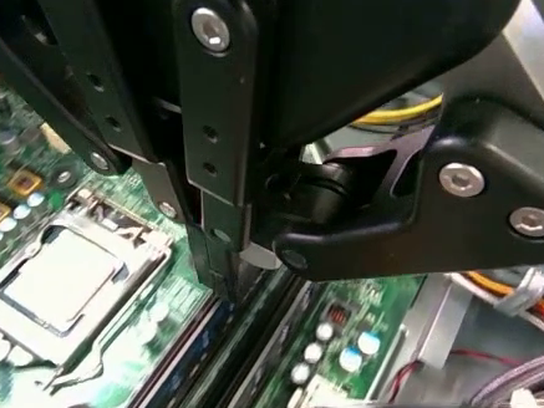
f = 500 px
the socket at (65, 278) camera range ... 184 millimeters
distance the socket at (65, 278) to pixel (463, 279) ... 152 millimeters
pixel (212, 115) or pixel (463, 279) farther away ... pixel (463, 279)
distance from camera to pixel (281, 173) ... 116 millimeters
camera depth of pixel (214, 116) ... 81 millimeters
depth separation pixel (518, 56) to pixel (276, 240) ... 53 millimeters
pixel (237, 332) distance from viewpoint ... 177 millimeters
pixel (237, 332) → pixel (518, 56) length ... 136 millimeters
